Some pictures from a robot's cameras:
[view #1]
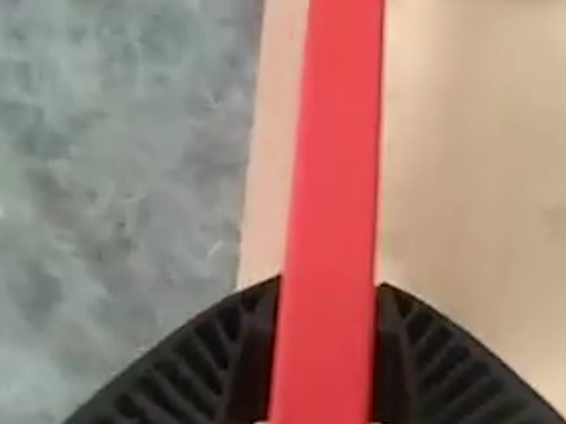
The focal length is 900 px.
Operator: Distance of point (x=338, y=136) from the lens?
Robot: Approximately 118 mm.
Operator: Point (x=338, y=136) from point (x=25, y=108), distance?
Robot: Looks like 63 mm.
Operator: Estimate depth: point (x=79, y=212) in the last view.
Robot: I'd say 157 mm.
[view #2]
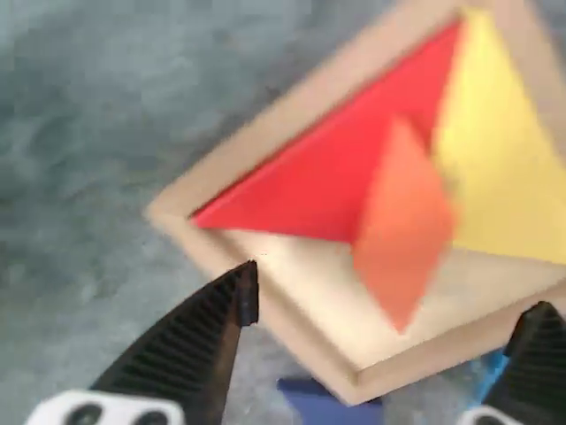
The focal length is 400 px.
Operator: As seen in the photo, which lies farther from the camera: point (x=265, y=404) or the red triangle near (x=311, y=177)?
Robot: Point (x=265, y=404) sits farther back.
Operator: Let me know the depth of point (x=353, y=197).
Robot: Maybe 121 mm.
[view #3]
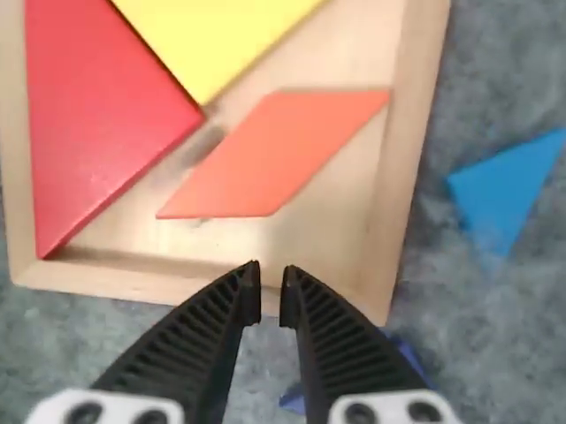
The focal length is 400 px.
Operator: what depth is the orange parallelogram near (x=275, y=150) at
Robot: Close to 116 mm.
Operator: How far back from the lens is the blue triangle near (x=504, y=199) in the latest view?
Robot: The depth is 110 mm.
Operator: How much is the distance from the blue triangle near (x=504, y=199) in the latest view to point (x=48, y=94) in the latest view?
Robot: That's roughly 130 mm.
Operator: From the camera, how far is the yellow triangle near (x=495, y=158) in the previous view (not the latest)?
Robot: The camera is 113 mm from the yellow triangle near (x=495, y=158) in the previous view (not the latest).
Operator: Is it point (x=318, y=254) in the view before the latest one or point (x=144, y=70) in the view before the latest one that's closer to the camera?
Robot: Pretty sure it's point (x=144, y=70) in the view before the latest one.
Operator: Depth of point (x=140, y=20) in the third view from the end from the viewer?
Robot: Around 148 mm.
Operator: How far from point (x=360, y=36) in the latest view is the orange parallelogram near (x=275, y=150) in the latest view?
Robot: Roughly 38 mm.
